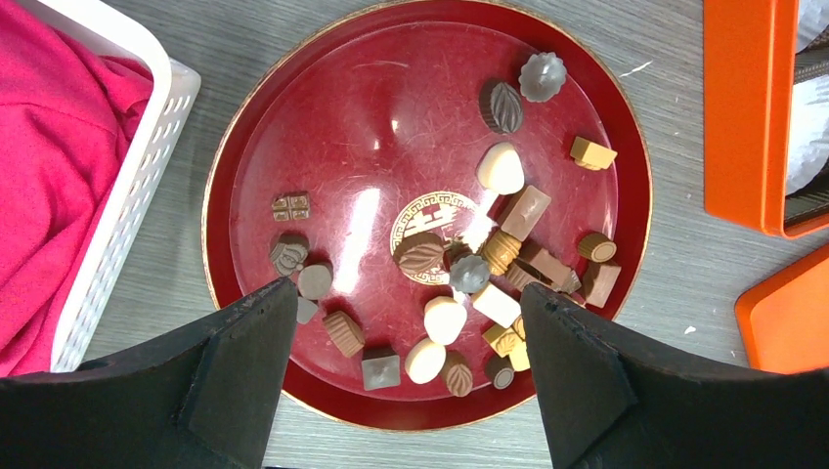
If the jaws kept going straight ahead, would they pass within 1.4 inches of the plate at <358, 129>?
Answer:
no
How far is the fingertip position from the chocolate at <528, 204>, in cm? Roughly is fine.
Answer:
about 16 centimetres
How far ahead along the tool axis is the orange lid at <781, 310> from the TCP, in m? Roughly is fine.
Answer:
about 0.12 metres
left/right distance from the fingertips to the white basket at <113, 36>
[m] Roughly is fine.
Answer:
0.11 metres to the left
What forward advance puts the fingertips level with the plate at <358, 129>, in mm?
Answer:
about 141 millimetres
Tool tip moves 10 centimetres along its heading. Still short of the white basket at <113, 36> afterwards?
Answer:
no
